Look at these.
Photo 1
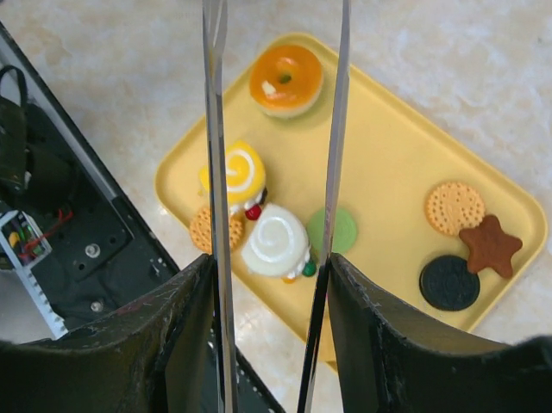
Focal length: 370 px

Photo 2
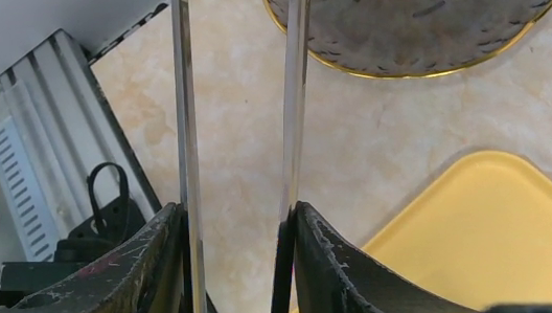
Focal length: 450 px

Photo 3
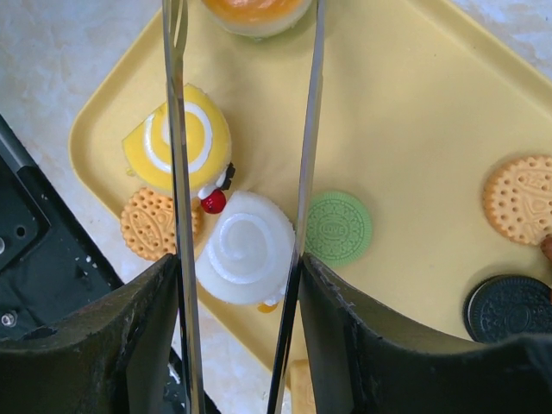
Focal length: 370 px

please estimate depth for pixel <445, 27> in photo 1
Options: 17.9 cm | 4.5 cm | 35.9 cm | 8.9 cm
35.9 cm
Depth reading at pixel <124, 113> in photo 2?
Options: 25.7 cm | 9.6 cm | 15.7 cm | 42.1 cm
42.1 cm
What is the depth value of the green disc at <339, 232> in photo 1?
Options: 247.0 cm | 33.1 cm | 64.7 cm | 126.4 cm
33.1 cm
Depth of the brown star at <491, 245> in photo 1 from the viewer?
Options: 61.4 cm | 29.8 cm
29.8 cm
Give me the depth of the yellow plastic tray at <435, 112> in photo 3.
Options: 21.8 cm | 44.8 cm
21.8 cm
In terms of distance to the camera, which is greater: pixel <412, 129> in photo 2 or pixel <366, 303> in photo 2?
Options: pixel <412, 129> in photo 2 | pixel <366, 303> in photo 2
pixel <412, 129> in photo 2
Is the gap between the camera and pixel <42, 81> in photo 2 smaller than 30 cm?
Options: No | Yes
No
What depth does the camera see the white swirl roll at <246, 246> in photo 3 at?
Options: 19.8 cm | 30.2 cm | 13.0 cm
19.8 cm
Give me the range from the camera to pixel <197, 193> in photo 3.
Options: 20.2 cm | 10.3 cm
20.2 cm
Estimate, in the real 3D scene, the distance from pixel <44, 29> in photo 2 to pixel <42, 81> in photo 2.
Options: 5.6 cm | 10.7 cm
5.6 cm
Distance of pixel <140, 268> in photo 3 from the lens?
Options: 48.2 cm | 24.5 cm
24.5 cm
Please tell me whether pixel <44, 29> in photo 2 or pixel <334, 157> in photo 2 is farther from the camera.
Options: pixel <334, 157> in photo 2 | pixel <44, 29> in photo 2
pixel <44, 29> in photo 2
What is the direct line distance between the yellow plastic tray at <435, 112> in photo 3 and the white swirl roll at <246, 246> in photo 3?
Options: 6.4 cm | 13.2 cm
13.2 cm
